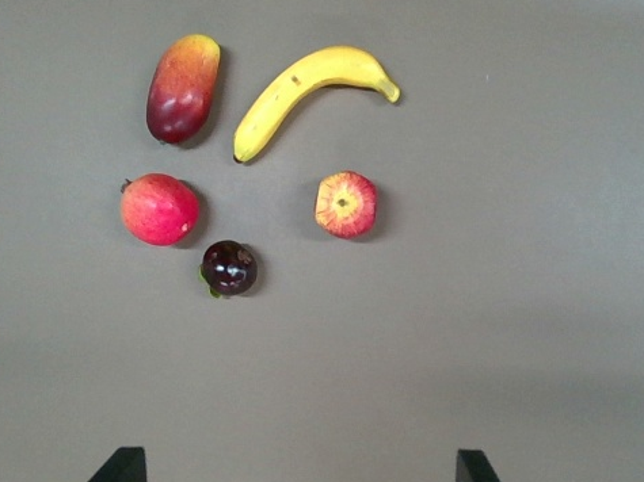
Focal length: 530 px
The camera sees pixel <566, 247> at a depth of 0.57 m.
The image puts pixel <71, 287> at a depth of 0.63 m.
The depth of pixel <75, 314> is 0.63 m.
